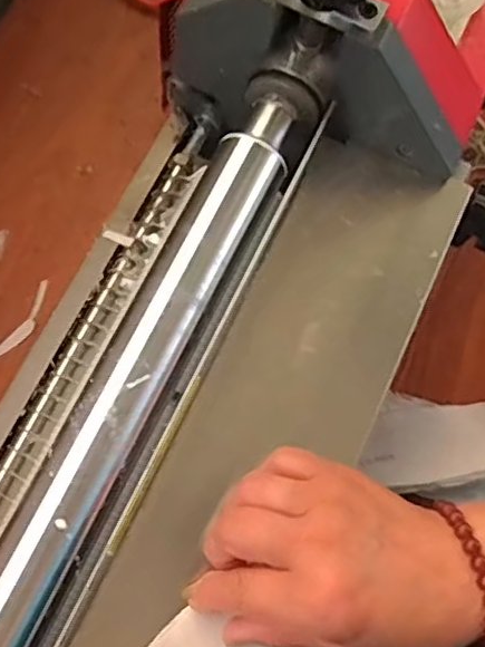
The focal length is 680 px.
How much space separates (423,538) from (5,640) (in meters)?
0.202

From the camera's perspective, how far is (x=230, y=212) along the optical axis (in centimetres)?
38.4

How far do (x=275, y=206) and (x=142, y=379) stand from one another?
0.132 metres

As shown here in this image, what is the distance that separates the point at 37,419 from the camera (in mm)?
408

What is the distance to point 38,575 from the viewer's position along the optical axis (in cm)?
32.2

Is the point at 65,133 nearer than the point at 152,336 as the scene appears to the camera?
No

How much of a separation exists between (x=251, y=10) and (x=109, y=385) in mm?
225

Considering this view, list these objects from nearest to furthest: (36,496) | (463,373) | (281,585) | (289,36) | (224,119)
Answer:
(281,585) < (36,496) < (289,36) < (224,119) < (463,373)

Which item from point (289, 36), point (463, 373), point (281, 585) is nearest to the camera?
point (281, 585)

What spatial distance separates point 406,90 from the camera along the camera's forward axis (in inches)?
15.51

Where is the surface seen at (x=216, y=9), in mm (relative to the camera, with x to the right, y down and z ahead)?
(-16, -183, 396)

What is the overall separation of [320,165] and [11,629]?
1.038 ft

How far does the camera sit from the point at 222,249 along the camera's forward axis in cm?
37.7

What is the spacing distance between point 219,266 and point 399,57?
6.04 inches

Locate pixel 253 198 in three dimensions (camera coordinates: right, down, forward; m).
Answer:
(0.006, -0.072, 0.390)

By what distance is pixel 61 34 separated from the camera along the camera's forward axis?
0.667 meters

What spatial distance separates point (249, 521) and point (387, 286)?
0.177 m

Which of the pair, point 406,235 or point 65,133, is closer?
point 406,235

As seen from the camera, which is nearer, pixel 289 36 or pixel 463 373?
pixel 289 36

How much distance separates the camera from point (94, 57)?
2.183ft

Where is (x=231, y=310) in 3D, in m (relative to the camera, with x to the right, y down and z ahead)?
(-0.007, -0.007, 0.382)

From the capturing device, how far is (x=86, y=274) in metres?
0.458

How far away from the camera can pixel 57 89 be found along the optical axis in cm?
65.0
